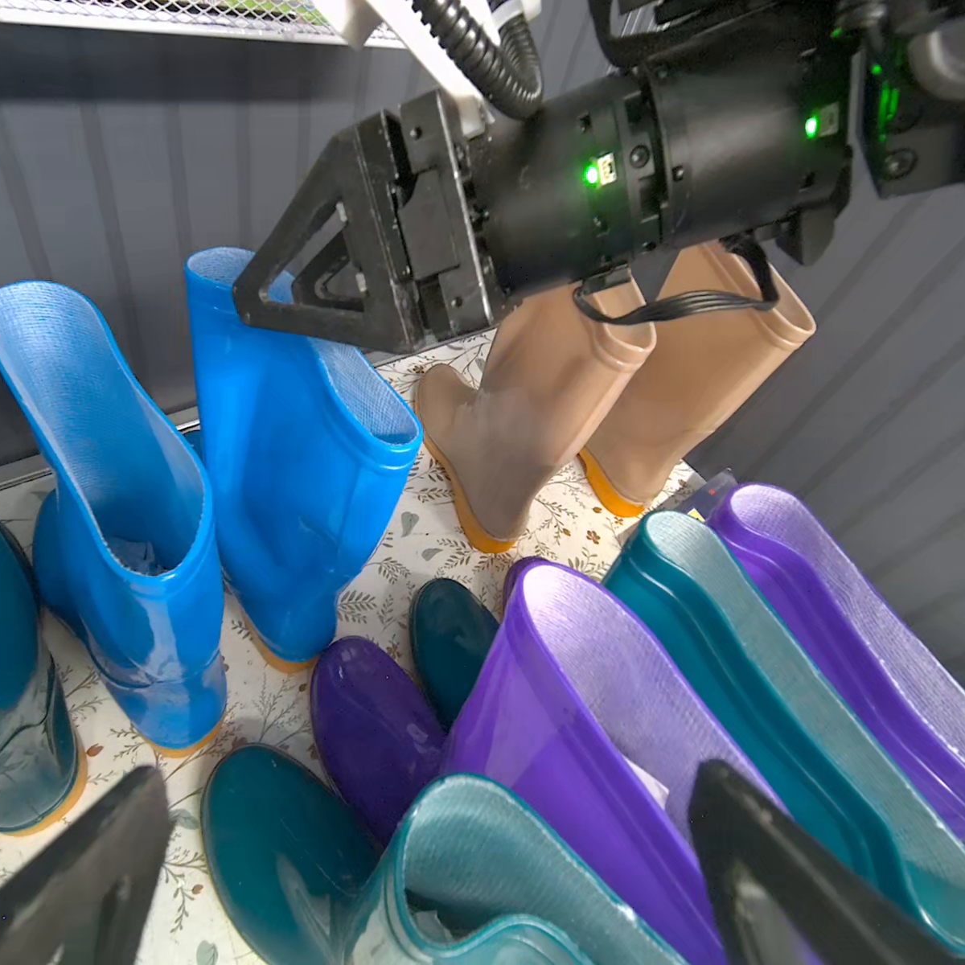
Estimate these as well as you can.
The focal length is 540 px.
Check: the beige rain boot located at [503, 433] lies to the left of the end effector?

No

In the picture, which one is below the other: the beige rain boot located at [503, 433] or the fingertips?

The fingertips

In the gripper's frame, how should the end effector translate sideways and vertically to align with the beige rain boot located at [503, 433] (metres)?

0.070 metres right, 0.094 metres down

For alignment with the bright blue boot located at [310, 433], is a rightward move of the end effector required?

No

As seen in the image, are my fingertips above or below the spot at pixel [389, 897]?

Above

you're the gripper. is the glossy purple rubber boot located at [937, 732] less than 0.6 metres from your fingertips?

Yes

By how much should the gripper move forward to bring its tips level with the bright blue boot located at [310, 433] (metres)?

0.180 metres

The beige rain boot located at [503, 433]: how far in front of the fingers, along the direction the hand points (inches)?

15.1 inches

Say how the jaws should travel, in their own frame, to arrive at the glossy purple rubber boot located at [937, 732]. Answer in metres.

0.206 metres right, 0.094 metres down, 0.088 metres forward

